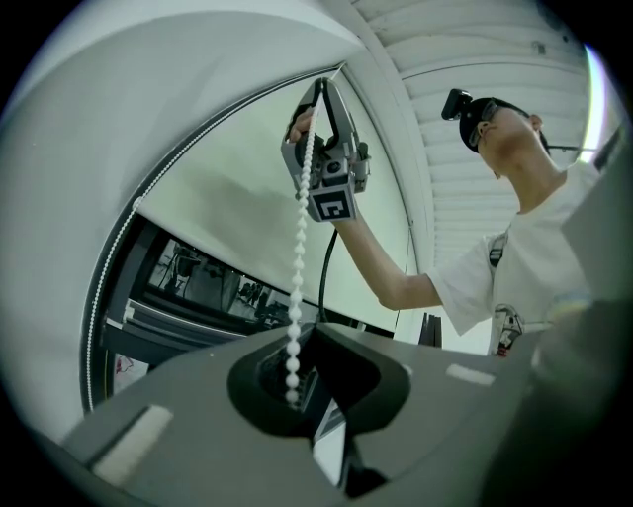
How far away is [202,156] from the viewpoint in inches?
7.42

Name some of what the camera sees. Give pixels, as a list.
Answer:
- chain (298, 248)
- person (524, 248)

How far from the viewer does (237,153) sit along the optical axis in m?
0.239

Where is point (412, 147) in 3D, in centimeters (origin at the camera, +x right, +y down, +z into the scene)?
(86.1, -91.7, 102.0)

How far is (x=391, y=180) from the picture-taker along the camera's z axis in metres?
1.122

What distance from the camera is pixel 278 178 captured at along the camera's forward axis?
0.314 meters

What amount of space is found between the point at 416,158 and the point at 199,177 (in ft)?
5.329

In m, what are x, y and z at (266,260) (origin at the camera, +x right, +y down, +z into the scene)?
(-0.098, 0.021, 0.291)

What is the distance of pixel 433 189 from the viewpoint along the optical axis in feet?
4.678

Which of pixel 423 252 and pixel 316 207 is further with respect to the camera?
pixel 423 252

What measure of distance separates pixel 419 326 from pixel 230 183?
303.9 cm

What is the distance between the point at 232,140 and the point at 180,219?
0.597 ft

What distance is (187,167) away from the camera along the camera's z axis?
0.171 meters

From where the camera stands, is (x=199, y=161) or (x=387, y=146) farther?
(x=387, y=146)

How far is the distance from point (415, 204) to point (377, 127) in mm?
956

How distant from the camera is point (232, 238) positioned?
240mm

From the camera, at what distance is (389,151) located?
1.091 metres

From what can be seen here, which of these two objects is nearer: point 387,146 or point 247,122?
point 247,122
